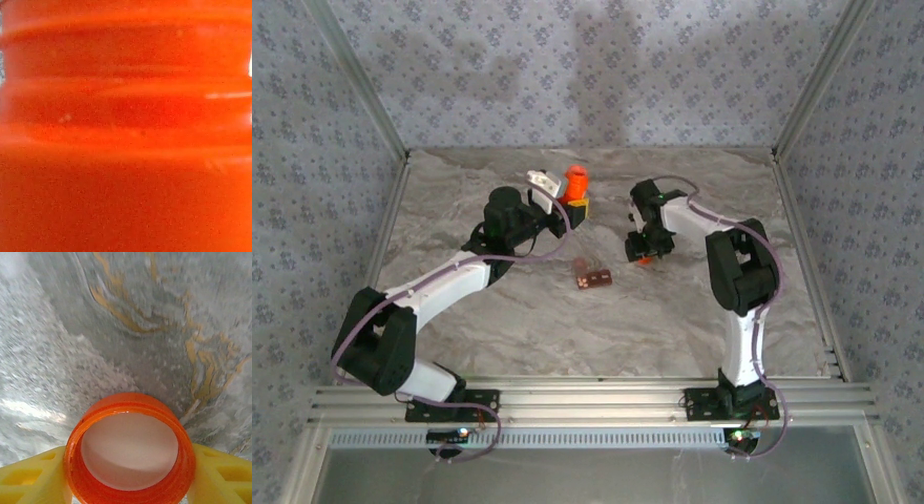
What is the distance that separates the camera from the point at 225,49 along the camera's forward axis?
50 mm

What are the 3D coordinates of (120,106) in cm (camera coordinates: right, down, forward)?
(-0.1, -0.2, 4.9)

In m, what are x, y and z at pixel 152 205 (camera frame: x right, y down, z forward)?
(0.003, 0.009, 0.045)

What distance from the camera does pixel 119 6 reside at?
0.05 meters

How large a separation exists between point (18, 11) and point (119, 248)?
34mm

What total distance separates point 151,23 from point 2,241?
34mm

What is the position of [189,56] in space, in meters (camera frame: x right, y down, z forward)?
(0.008, -0.008, 0.049)

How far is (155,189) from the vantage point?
0.04 m

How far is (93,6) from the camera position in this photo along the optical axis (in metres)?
0.05

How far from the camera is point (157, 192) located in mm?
44

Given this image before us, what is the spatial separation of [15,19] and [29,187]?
24 mm

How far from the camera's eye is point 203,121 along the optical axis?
0.05 m

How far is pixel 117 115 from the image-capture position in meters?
0.05

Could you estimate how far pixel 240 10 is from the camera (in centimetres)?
5.0

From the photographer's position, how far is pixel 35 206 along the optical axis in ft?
0.16
